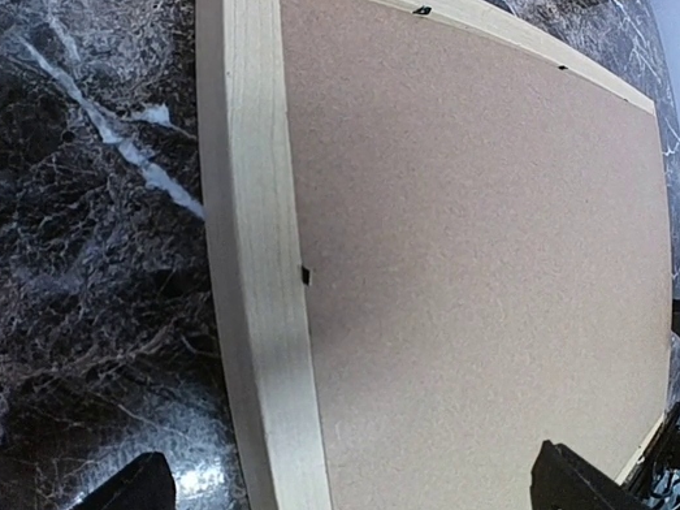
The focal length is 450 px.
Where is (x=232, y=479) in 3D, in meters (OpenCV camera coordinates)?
(-0.036, 0.074, 0.132)

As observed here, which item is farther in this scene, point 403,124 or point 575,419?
point 575,419

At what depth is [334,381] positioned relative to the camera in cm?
13.7

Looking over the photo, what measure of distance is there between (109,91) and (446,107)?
12.6 centimetres

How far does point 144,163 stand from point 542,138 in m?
0.19

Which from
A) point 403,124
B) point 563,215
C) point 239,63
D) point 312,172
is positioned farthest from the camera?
point 563,215

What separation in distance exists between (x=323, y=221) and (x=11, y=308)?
0.313 ft

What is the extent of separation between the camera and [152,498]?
0.272 ft

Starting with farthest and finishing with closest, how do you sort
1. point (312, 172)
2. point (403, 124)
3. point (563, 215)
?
point (563, 215) → point (403, 124) → point (312, 172)

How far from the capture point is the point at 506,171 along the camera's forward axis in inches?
7.64

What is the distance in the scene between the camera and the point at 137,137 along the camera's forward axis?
0.12 m

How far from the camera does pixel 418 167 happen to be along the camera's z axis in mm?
161

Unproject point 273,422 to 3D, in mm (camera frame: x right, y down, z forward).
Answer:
(-18, 45, 115)

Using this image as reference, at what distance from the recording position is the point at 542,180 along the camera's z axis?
21.4cm

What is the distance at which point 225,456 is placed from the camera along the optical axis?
132 mm

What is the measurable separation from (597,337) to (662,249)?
0.662 ft

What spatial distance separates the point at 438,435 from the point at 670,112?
64.3cm

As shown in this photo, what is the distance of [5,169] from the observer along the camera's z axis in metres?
0.10

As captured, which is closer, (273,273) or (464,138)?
(273,273)

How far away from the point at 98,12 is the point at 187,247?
79mm

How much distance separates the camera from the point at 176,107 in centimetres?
12.4

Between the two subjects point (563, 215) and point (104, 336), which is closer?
point (104, 336)

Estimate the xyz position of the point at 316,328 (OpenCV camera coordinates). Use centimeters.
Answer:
(-0.7, 2.2, 13.4)
